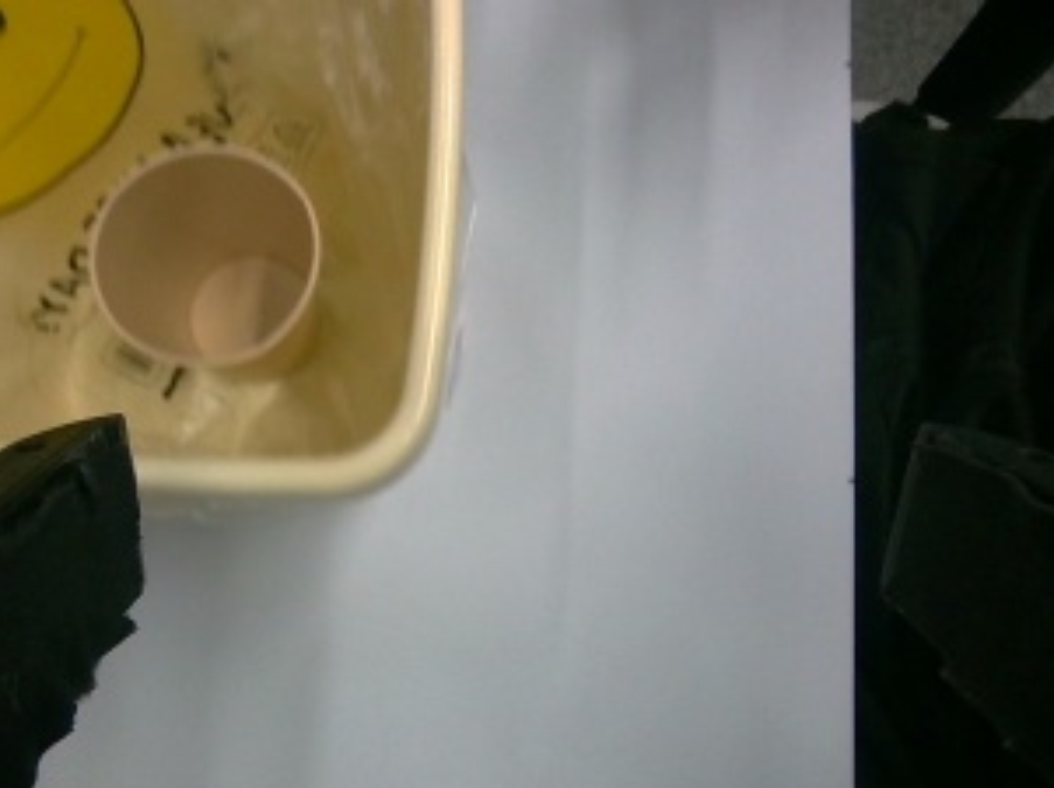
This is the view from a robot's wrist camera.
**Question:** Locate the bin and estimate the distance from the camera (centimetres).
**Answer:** (x=222, y=429), 32 cm

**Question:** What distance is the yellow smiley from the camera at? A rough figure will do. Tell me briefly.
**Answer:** Close to 23 cm.

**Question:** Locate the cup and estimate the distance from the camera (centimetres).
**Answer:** (x=208, y=264), 31 cm

